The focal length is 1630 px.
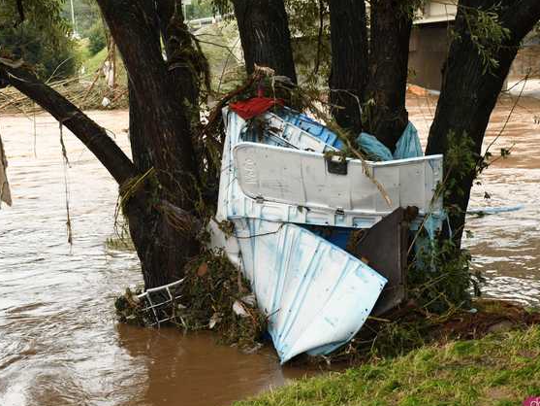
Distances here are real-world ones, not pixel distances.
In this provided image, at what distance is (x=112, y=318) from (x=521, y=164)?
19584 millimetres

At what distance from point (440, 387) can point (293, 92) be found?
5.63 metres

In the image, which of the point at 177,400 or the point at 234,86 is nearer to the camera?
the point at 177,400

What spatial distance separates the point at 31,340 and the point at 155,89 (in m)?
3.02

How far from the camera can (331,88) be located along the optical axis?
638 inches

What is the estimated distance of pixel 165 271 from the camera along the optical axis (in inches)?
611

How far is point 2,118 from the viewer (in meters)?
65.1

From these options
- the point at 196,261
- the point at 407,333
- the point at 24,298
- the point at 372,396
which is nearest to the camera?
the point at 372,396

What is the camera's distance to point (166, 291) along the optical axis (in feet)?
50.5

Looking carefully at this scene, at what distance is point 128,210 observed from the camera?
15.6 meters

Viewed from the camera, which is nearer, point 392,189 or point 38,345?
point 392,189

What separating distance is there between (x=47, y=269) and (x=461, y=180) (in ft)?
29.7

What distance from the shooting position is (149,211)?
15.5 meters

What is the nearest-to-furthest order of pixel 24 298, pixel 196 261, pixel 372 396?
pixel 372 396 → pixel 196 261 → pixel 24 298

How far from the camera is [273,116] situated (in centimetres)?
1427

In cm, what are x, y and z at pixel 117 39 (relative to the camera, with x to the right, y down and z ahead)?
(-138, -148, 1469)

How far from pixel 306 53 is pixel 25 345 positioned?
7425 mm

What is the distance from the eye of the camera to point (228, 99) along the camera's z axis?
48.6 feet

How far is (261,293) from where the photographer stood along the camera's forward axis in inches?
552

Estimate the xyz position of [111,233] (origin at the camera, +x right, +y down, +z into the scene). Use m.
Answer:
(-2.54, 0.49, 25.95)

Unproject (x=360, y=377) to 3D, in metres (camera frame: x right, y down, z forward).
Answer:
(0.57, 1.10, 10.32)

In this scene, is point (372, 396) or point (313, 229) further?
point (313, 229)

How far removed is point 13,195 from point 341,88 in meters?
19.0
